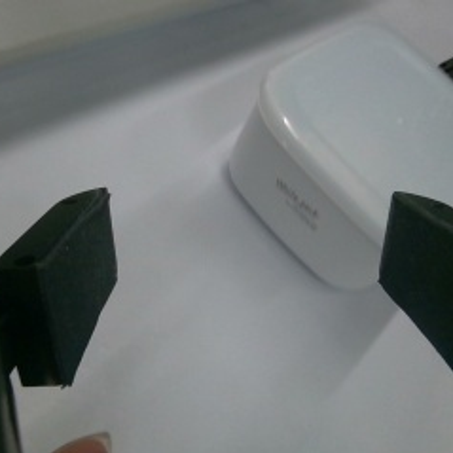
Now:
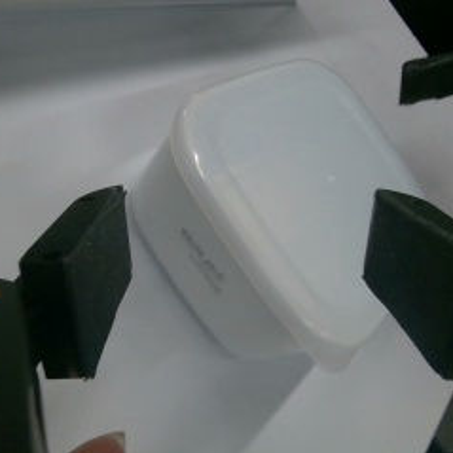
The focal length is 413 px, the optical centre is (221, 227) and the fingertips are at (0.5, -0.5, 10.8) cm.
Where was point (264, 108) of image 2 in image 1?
[334, 72]
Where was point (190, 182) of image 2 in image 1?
[282, 139]
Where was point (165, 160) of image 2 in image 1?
[257, 125]
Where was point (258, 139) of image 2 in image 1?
[333, 98]
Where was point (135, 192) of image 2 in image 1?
[230, 159]
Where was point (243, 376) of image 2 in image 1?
[343, 307]
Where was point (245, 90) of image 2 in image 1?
[315, 59]
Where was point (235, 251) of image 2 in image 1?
[327, 186]
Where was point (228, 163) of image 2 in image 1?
[311, 120]
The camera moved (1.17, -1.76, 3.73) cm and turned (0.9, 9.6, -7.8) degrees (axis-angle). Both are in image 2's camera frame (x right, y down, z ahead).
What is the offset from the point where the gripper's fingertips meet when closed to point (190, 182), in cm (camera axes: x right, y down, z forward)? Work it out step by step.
Match in image 1: (282, 139)
Lens distortion: small
Corrected for the turn = (282, 139) rotated by (-0.9, -9.6, 7.8) degrees = (223, 151)
Shift in x = 223 - 190 = 33 px
Pixels from centre = 223 - 221 = 2 px
Depth = (focal length * move right - pixels from centre * move ahead) / shift = (413 * 1.17 - 2 * 3.73) / 33 = (483.21 - 7.46) / 33 = 475.75 / 33 = 14.4 cm
Right of the camera = (x - centre x) * depth / focal length = (190 - 221) * 14.4 / 413 = -1.1 cm
Down from the camera = (y - centre y) * depth / focal length = (182 - 227) * 14.4 / 413 = -1.6 cm
Offset = (right, down, depth) - fingertips = (-1.1, -1.6, 14.4) - (0.5, -0.5, 10.8) = (-1.6, -1.1, 3.6) cm
Between the fingers? no
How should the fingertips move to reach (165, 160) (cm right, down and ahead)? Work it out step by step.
Match in image 1: (257, 125)
Lens distortion: small
Corrected for the turn = (257, 125) rotated by (-0.9, -9.6, 7.8) degrees = (201, 133)
Shift in x = 201 - 165 = 36 px
Pixels from centre = 201 - 221 = -20 px
Depth = (focal length * move right - pixels from centre * move ahead) / shift = (413 * 1.17 - (-20) * 3.73) / 36 = (483.21 - (-74.6)) / 36 = 557.81 / 36 = 15.5 cm
Right of the camera = (x - centre x) * depth / focal length = (165 - 221) * 15.5 / 413 = -2.1 cm
Down from the camera = (y - centre y) * depth / focal length = (160 - 227) * 15.5 / 413 = -2.5 cm
Offset = (right, down, depth) - fingertips = (-2.1, -2.5, 15.5) - (0.5, -0.5, 10.8) = (-2.6, -2.0, 4.7) cm
Between the fingers? no
